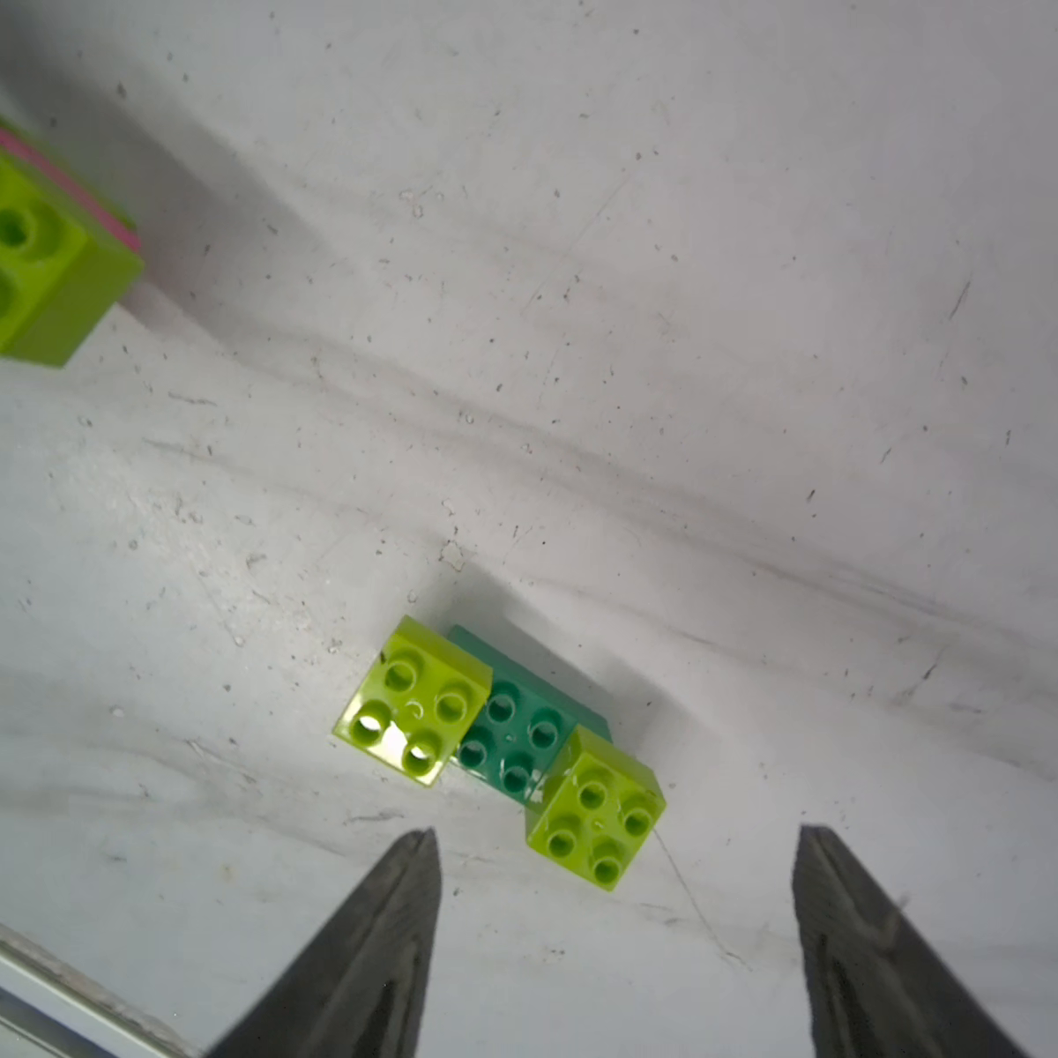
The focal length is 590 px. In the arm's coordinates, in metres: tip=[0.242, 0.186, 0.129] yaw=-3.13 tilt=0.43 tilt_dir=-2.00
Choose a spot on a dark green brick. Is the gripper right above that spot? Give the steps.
Dark green brick: pixel (518, 731)
Going straight down, the gripper lands at: (557, 659)
Offset right in the image ≈ -0.014 m
Offset up in the image ≈ -0.016 m
Image right, in the arm's axes = (cos(yaw), sin(yaw)) = (cos(-3.13), sin(-3.13)) = (-1.000, -0.012)
Image up, in the arm's axes = (-sin(yaw), cos(yaw)) = (0.012, -1.000)
Move = offset right × image right + offset up × image up = -0.014 × (-1.000, -0.012) + (-0.016) × (0.012, -1.000) = (0.014, 0.016) m
New position = tip + move = (0.242, 0.186) + (0.014, 0.016) = (0.256, 0.202) m
Distance to move = √(0.014² + 0.016²) = 0.021 m
Lined up (within 0.02 m)? 0.021 ≥ 0.02, so no
